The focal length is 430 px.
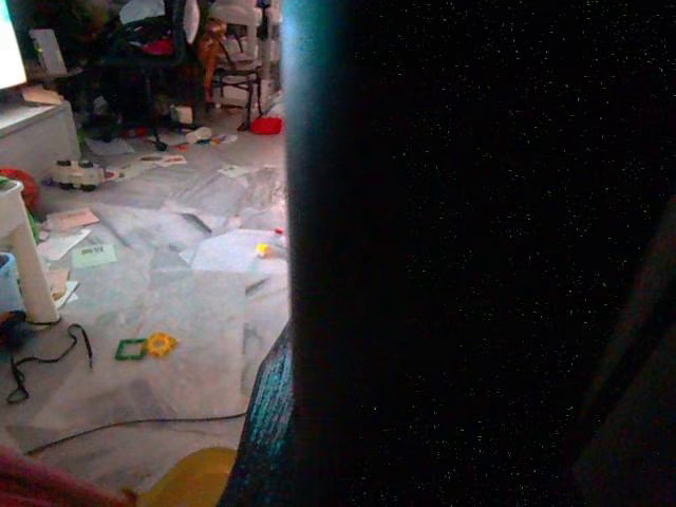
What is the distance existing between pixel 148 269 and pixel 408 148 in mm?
1468

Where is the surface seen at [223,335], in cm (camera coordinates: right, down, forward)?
(-31.4, 23.0, 116.8)

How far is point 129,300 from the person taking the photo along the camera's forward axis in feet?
4.103

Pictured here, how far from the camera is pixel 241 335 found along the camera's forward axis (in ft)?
3.852

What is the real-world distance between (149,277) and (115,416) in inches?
20.13

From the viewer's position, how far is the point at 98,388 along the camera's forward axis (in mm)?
990

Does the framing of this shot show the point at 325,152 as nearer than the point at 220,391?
Yes

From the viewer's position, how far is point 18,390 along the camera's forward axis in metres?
0.966

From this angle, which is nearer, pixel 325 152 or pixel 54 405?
pixel 325 152

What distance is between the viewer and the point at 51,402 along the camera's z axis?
37.25 inches

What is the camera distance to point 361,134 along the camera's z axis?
0.051 m

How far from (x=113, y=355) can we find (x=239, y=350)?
309mm

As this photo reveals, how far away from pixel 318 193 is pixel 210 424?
100.9cm

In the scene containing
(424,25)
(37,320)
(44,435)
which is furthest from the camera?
(37,320)

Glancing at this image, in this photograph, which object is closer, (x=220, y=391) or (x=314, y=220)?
(x=314, y=220)

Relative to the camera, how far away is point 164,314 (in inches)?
47.79

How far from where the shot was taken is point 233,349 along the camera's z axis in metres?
1.131

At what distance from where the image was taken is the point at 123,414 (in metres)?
0.939

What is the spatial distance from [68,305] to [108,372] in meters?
0.305

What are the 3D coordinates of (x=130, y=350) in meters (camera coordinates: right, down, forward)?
(-0.533, 0.254, 1.095)

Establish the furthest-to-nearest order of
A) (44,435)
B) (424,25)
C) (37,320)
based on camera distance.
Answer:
(37,320) > (44,435) > (424,25)

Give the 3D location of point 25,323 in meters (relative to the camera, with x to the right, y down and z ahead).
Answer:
(-0.794, 0.184, 1.086)

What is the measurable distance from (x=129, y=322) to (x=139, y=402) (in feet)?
0.924
